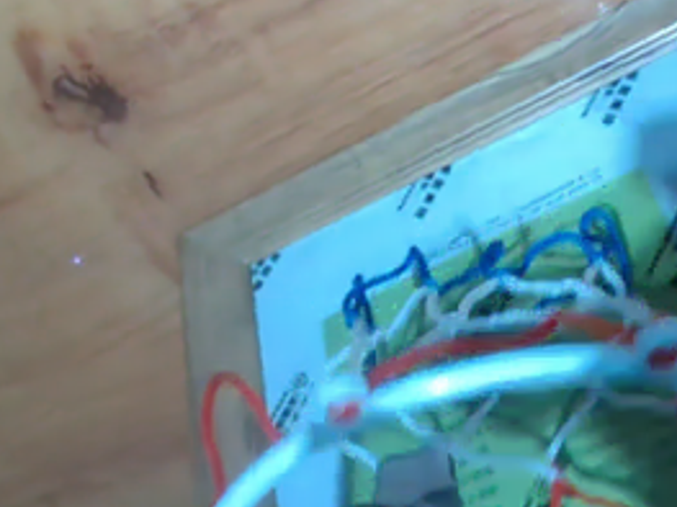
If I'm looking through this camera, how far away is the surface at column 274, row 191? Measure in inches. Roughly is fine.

21 inches

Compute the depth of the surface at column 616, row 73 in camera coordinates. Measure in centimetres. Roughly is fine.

49 centimetres

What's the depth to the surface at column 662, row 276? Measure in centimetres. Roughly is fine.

44 centimetres

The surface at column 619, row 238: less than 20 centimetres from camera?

No

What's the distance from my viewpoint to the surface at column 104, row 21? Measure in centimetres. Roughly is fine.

53 centimetres

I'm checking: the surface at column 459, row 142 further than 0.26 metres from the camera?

Yes

